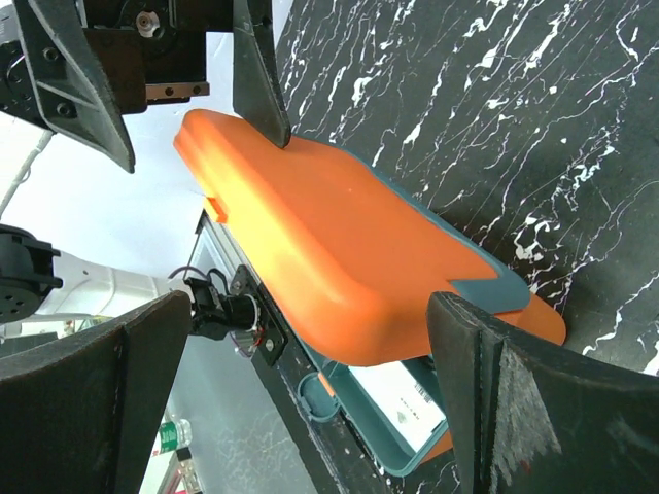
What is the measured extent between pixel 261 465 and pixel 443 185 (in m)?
0.567

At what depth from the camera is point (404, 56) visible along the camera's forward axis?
1.615 ft

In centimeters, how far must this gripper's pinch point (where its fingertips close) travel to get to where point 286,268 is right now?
2.7

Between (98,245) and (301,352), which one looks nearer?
(301,352)

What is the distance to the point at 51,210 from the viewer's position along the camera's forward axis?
29.02 inches

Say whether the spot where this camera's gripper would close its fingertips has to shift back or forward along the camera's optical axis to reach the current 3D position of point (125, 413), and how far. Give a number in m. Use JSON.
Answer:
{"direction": "back", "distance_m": 0.052}

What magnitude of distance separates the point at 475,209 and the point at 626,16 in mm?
193

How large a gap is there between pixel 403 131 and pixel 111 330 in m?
0.447

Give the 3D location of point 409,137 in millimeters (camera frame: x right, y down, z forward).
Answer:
(94, -135, 481)

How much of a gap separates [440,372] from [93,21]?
0.873 ft

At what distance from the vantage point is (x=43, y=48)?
210mm

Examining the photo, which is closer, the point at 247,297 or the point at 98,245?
the point at 247,297

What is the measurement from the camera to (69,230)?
0.779 meters

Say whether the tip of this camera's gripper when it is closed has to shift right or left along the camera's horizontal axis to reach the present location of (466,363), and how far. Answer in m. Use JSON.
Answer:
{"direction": "right", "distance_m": 0.045}

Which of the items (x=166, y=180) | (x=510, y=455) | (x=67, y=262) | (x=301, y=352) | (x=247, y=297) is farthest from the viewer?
(x=166, y=180)

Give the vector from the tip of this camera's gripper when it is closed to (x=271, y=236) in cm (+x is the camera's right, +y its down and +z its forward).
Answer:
(-1.8, -2.3, 3.3)

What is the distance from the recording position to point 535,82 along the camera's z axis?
37.1 cm

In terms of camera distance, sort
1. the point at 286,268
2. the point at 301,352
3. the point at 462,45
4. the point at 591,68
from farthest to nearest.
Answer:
the point at 301,352 > the point at 462,45 > the point at 591,68 > the point at 286,268

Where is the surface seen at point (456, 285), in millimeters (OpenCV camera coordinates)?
(61, 17, 195)

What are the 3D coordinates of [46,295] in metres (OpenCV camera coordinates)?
(-0.312, 0.050, 0.441)

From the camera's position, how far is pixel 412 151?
1.565 ft

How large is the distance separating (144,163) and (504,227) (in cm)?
65.8

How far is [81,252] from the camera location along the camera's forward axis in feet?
2.698

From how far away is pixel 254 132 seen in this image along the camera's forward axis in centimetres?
26.6

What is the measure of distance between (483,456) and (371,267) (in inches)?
3.50

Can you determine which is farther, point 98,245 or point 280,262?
point 98,245

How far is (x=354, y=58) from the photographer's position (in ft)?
1.838
